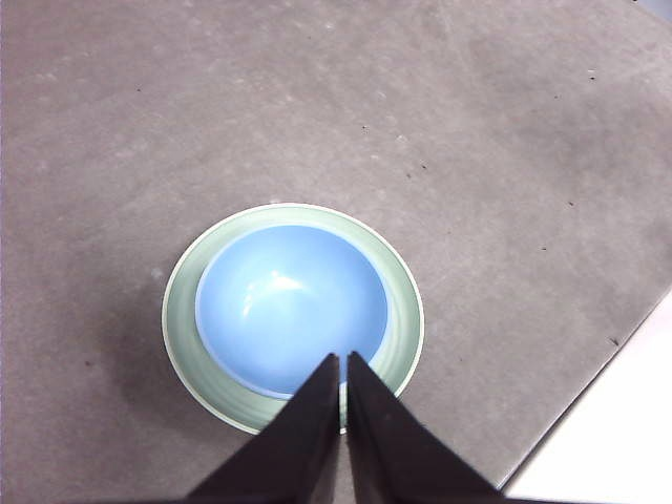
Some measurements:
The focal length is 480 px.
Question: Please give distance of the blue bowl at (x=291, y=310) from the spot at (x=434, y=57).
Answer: about 17 inches

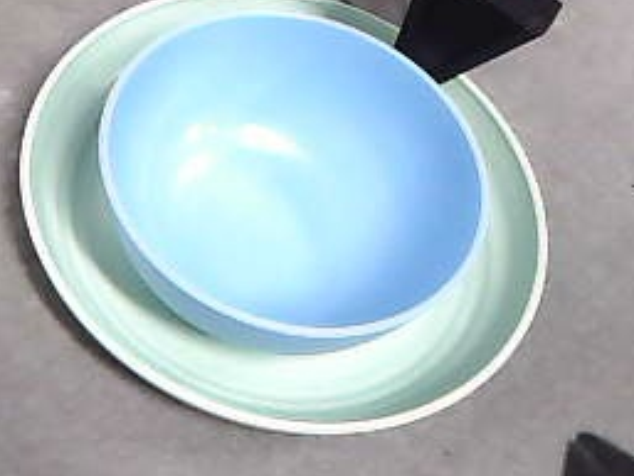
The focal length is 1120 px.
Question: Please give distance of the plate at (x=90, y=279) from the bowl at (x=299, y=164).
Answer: about 4 inches

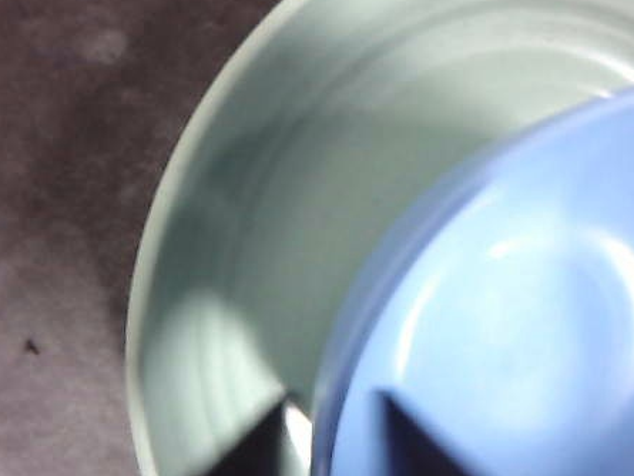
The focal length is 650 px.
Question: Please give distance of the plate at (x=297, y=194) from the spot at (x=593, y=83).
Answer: about 3 inches

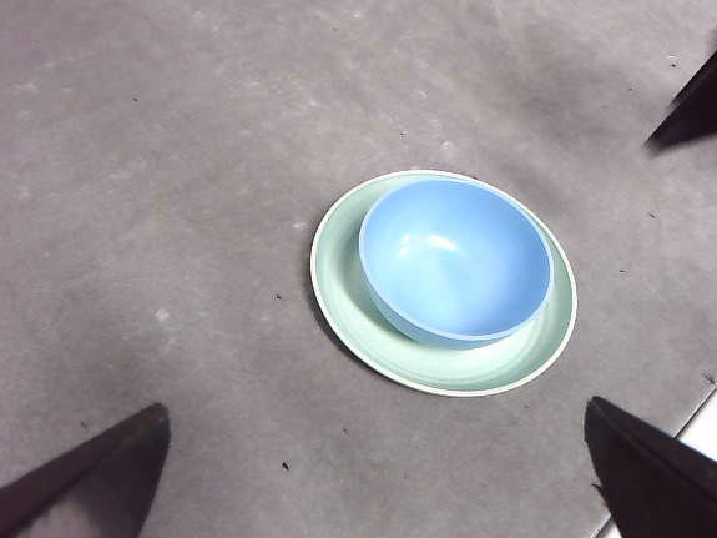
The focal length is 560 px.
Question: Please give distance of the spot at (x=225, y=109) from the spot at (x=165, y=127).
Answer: about 2 inches

